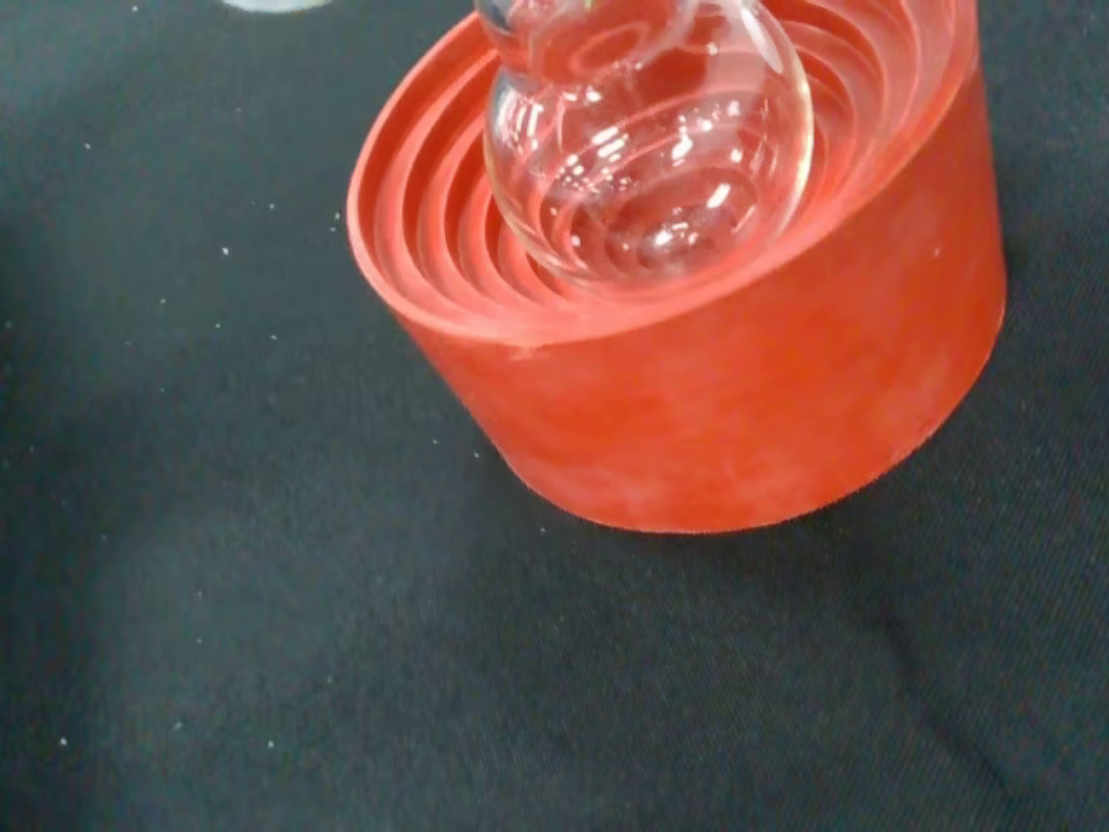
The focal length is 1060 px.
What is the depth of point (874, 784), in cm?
13.6
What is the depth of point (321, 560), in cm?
19.2
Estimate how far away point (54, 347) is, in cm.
26.4
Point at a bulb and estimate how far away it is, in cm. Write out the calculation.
Pixel: (648, 129)
Endpoints: (486, 144), (811, 144)
Span in pixels = 811 − 486 = 325 px
Real span ≈ 4.8 cm
Depth = focal length × real span ÷ span in pixels = 1060 × 4.8 ÷ 325 = 15.7 cm
